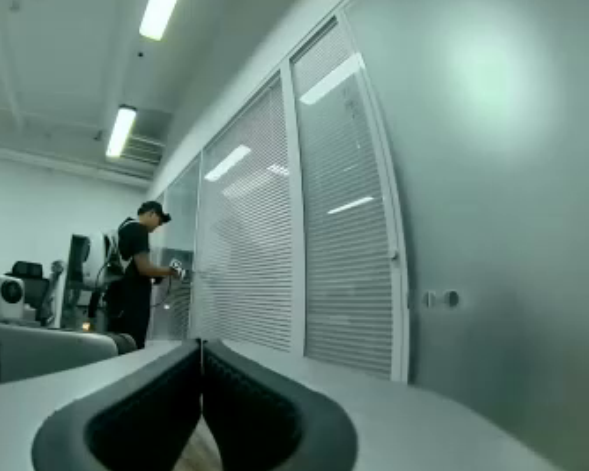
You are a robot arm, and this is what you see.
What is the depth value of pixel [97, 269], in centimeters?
approximately 143.9 centimeters
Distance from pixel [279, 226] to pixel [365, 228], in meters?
approximately 0.497 meters
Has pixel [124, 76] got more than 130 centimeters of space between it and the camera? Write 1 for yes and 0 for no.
1
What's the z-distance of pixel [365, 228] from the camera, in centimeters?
approximately 98.3 centimeters
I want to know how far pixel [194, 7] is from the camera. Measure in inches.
approximately 77.5 inches
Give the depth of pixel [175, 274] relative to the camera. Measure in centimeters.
approximately 187.0 centimeters
